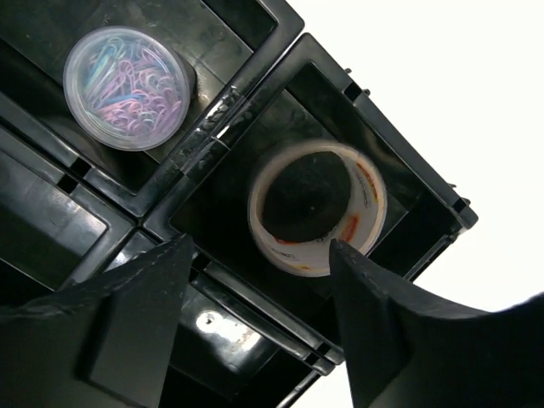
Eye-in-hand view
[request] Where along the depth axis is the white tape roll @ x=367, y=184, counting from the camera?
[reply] about 8.6 inches
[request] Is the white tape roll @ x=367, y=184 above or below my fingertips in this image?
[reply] above
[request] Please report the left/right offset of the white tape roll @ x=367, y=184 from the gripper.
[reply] right: 2.7 inches
